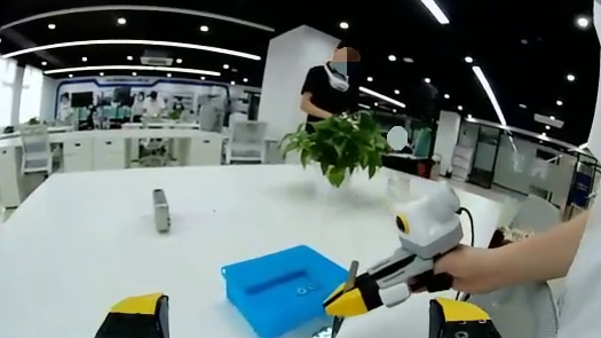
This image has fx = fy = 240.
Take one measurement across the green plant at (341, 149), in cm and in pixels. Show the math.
Actual size ≈ 31.2 cm
Edge pixels: (302, 160), (384, 138)
Size in the image = √((384 − 302)² + (160 − 138)²) = 85 px
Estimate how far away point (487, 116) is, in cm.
437.1
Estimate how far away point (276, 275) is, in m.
0.39
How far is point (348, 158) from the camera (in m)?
0.81
